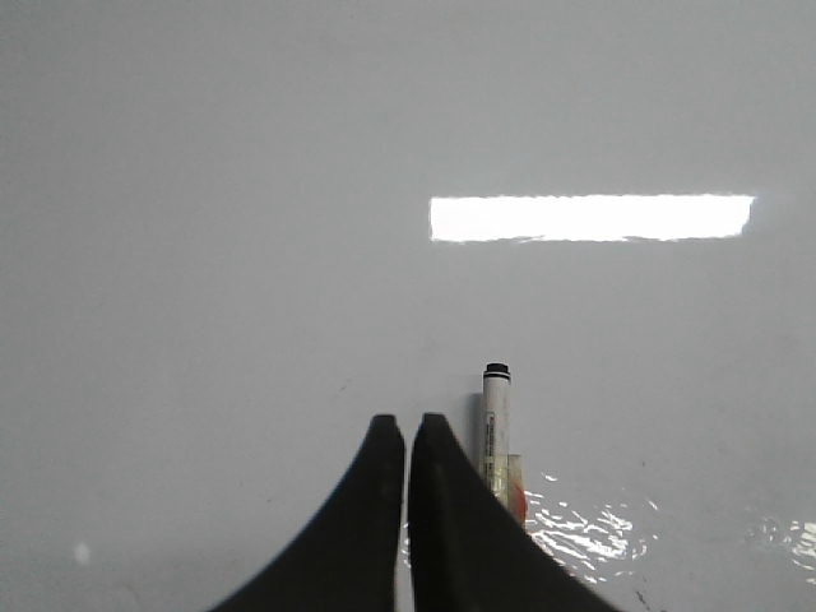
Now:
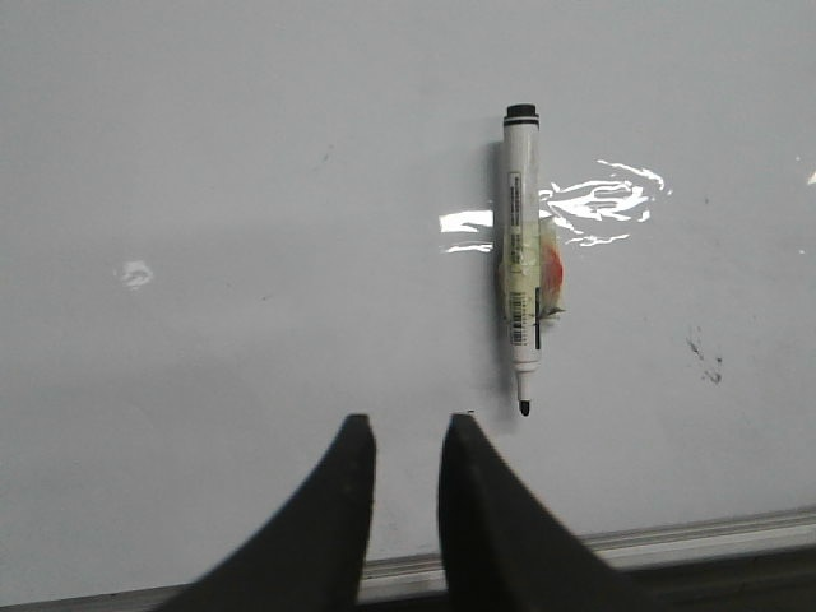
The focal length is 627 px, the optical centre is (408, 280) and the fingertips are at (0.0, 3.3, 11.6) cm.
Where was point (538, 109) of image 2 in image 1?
[510, 369]
